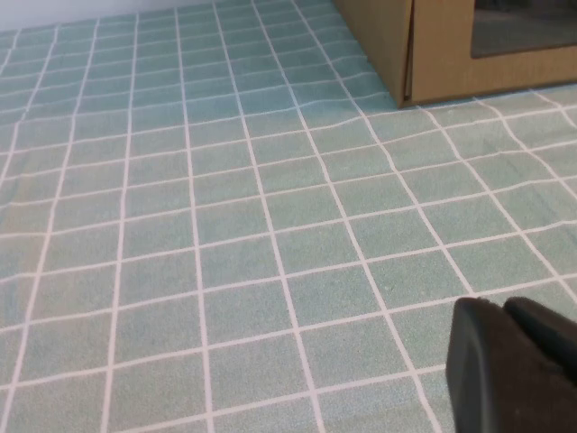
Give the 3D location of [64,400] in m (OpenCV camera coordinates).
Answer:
(-0.118, 0.093, 0.289)

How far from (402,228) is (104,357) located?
0.659 ft

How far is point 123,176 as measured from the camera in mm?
455

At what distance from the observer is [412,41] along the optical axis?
1.474 ft

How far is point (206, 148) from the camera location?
47.5cm

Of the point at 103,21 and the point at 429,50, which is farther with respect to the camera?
the point at 103,21

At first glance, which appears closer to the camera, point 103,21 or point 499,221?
point 499,221

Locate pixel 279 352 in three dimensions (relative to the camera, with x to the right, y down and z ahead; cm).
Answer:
(-0.6, 7.1, 29.8)

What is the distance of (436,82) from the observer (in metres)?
0.475

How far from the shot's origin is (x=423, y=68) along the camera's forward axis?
0.465 metres

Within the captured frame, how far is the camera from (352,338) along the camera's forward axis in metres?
0.299

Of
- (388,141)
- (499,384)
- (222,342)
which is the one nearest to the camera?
(499,384)

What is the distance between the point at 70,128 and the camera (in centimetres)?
53.2

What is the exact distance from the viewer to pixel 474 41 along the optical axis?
0.474 metres

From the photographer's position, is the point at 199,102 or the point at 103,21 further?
the point at 103,21

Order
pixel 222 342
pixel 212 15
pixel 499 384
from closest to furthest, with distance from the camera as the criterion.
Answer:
pixel 499 384, pixel 222 342, pixel 212 15

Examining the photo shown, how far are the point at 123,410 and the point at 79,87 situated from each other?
43.3 cm

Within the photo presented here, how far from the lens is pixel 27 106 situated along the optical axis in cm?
58.2

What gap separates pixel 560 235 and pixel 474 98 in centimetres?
18.8

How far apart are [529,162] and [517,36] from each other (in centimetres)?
14.0

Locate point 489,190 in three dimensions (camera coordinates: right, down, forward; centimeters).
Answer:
(14.0, -2.2, 38.7)

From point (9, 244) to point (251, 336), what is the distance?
0.683 feet

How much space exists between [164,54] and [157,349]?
0.447 meters
